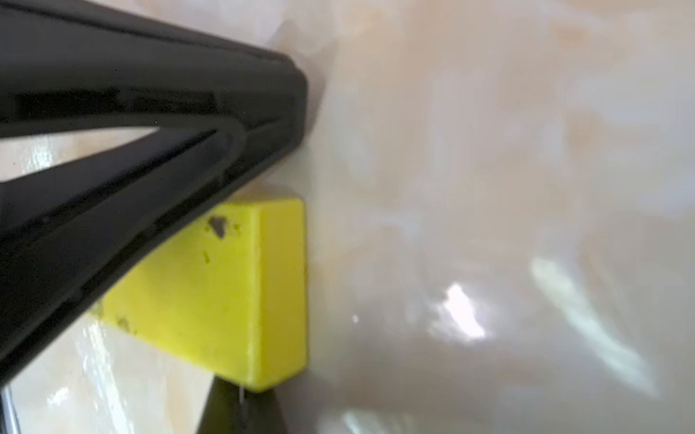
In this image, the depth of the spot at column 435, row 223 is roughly 3.0in.
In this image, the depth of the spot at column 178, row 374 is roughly 4.6in.
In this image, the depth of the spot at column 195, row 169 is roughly 2.9in.
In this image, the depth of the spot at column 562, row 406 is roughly 2.8in.
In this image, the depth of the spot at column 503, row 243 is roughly 2.9in.
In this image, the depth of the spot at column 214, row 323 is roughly 3.4in.
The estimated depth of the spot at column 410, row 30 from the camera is 3.0in.
